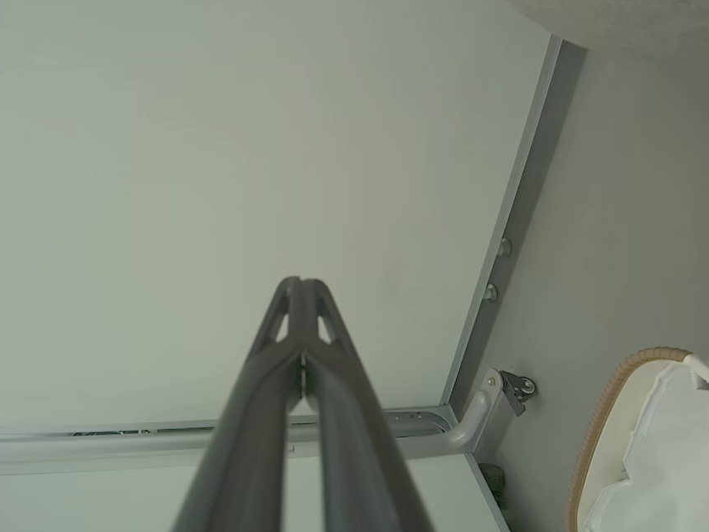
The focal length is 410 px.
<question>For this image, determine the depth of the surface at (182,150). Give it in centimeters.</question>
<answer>Roughly 56.5 centimeters.</answer>
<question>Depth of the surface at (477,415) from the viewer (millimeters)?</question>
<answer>819 millimeters.</answer>
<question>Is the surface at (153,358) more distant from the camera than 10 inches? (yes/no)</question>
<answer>Yes</answer>
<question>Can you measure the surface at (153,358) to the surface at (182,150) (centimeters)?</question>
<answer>Just about 41.8 centimeters.</answer>
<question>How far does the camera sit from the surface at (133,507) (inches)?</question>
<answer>Roughly 26.2 inches from the viewpoint.</answer>
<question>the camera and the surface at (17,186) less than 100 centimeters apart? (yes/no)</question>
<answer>Yes</answer>
